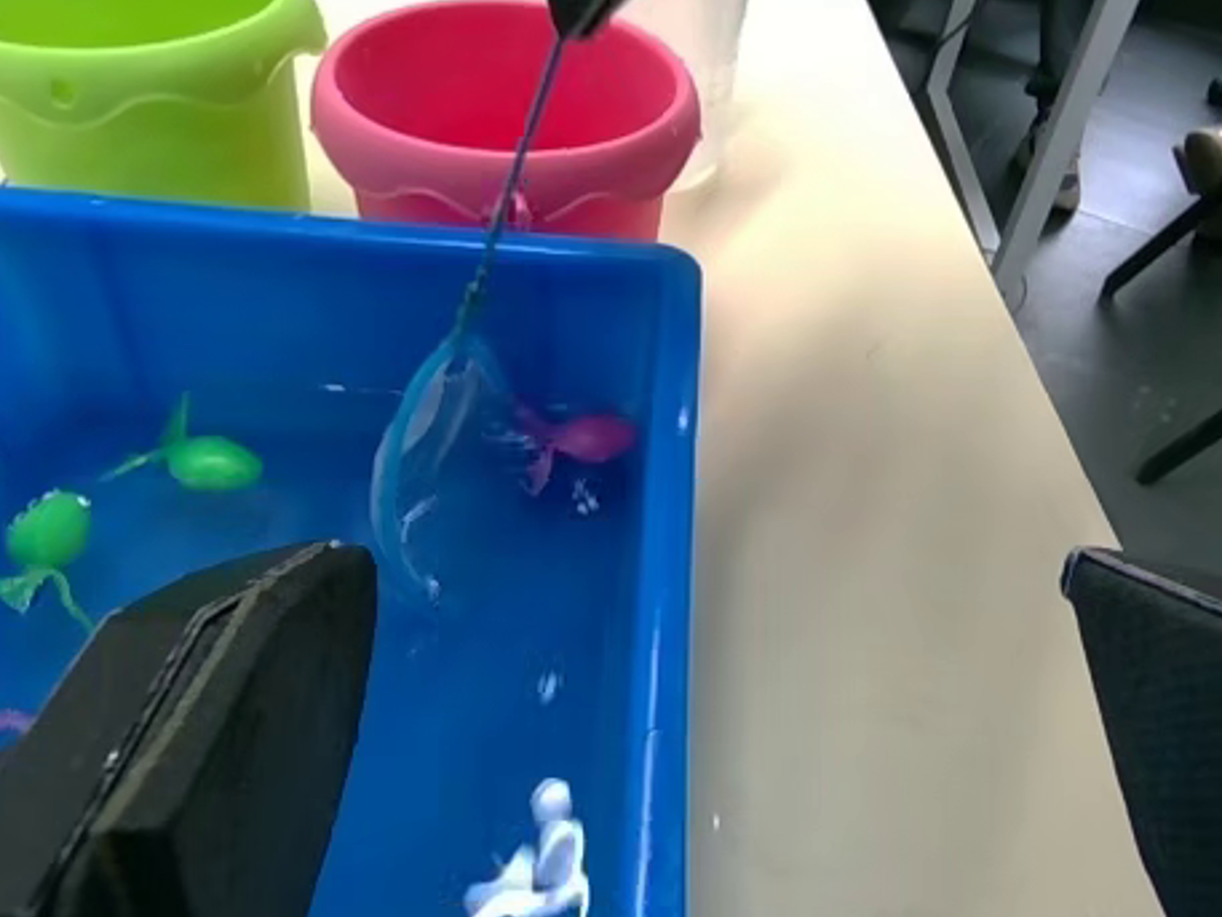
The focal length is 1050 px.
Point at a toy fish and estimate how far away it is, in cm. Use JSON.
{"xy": [49, 533], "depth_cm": 24.0}
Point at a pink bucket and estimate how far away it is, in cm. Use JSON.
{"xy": [437, 159], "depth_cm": 25.7}
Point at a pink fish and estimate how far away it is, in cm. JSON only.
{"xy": [592, 439], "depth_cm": 26.8}
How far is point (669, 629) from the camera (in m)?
0.180
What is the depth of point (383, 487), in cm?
24.2
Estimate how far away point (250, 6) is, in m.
0.341
